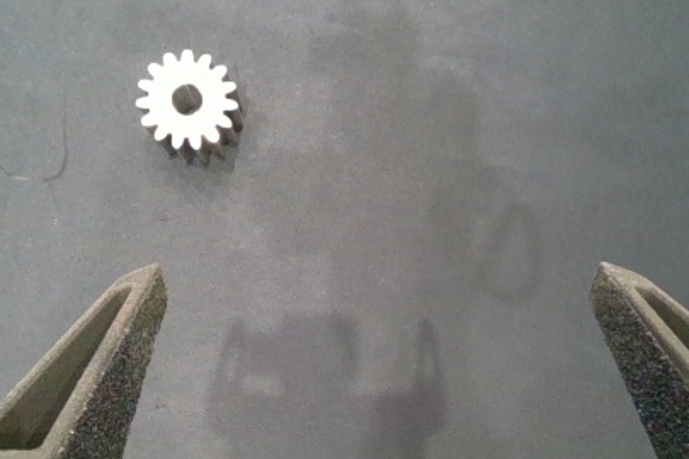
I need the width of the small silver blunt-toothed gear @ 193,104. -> 0.049 m
